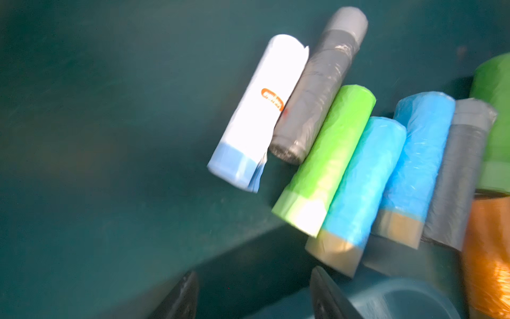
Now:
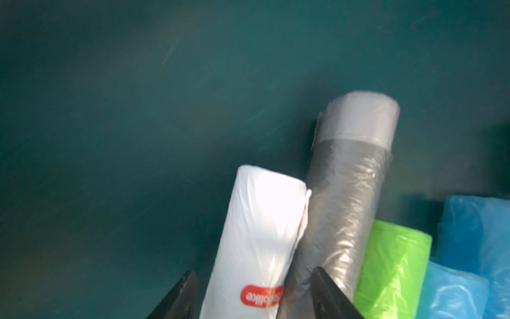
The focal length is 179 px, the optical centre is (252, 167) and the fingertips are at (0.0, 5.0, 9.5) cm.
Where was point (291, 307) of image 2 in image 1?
[285, 120]
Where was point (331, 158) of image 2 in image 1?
[324, 40]
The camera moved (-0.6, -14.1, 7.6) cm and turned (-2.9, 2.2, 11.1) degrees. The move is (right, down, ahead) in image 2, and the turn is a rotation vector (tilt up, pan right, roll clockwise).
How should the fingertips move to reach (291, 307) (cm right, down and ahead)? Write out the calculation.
Match in image 1: (285, 120)
Lens distortion: small
Corrected for the turn = (285, 120) rotated by (2.9, -2.2, -11.1) degrees = (268, 106)
Parallax in y = 106 - 307 = -201 px
Pixels from centre = 106 - 167 = -61 px
Depth = (focal length · move down - pixels from centre · move ahead) / parallax = (179 · (-14.1) - (-61) · 7.6) / (-201) = (-2523.9 - (-463.6)) / (-201) = -2060.3 / (-201) = 10.3 cm
Right of the camera ≈ 2.2 cm
Down from the camera ≈ 7.6 cm
Offset = (right, down, depth) - fingertips = (2.2, 7.6, 10.3) - (0.0, 5.0, 9.5) = (2.2, 2.6, 0.8) cm
Is that point where the fingertips would close? no
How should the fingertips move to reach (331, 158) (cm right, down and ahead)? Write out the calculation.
Match in image 1: (324, 40)
Lens distortion: small, but non-square pixels can throw off triangulation
Depth by eye ≈ 10.9 cm
Right of the camera = (x - centre x) · depth / focal length = (331 - 252) · 10.9 / 179 = 4.8 cm
Down from the camera = (y - centre y) · depth / focal length = (158 - 167) · 10.9 / 179 = -0.5 cm
Offset = (right, down, depth) - fingertips = (4.8, -0.5, 10.9) - (0.0, 5.0, 9.5) = (4.8, -5.5, 1.4) cm
Is that point where the fingertips would close? no
